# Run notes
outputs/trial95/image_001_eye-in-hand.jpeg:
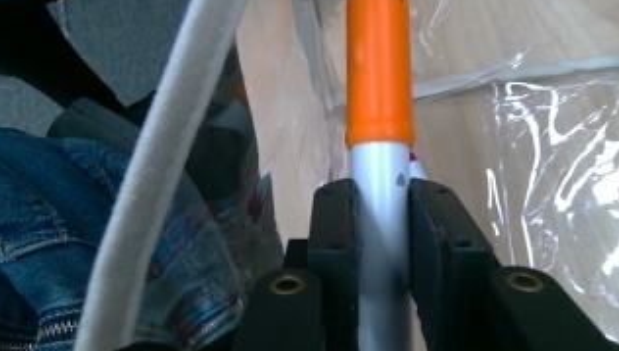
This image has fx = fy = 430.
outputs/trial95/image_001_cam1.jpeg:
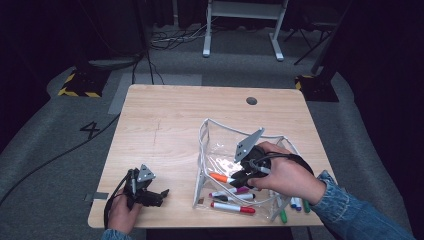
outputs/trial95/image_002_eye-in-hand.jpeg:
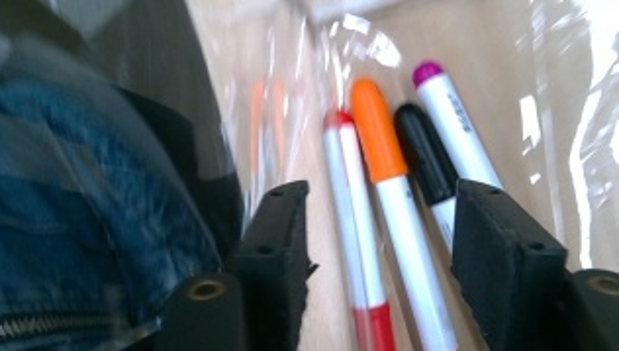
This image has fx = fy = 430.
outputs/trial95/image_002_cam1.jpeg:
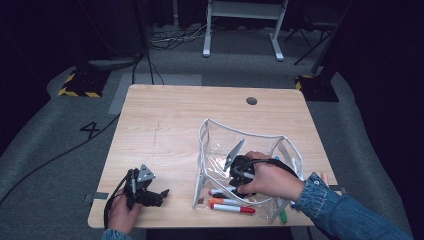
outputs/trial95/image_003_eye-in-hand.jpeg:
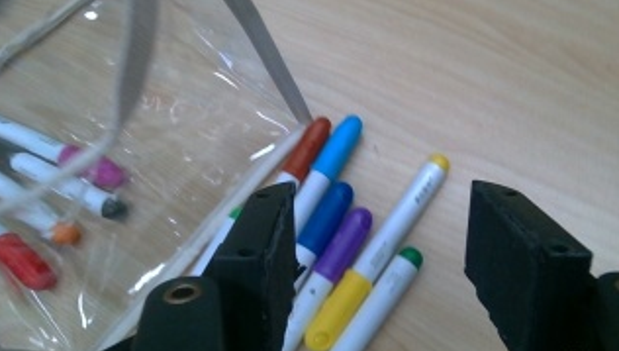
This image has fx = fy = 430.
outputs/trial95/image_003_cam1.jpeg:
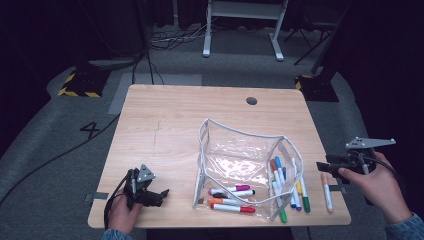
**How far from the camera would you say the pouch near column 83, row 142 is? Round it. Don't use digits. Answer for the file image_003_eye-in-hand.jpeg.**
thirty-two centimetres

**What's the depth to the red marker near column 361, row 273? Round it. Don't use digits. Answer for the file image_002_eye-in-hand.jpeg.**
nineteen centimetres

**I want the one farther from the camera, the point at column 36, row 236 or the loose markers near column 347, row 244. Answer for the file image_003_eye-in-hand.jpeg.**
the point at column 36, row 236

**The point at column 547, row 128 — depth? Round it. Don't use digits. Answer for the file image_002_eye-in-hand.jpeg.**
eighteen centimetres

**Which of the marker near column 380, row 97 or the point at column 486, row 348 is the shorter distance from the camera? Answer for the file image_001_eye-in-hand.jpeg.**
the point at column 486, row 348

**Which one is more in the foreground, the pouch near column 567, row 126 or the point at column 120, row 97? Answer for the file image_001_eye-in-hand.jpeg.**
the pouch near column 567, row 126

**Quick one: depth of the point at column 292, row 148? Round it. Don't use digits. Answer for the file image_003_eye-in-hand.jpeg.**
twenty-eight centimetres

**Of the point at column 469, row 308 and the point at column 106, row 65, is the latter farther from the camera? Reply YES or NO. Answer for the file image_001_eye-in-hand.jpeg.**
YES

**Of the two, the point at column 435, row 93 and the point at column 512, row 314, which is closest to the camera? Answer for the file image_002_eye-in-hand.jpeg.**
the point at column 512, row 314

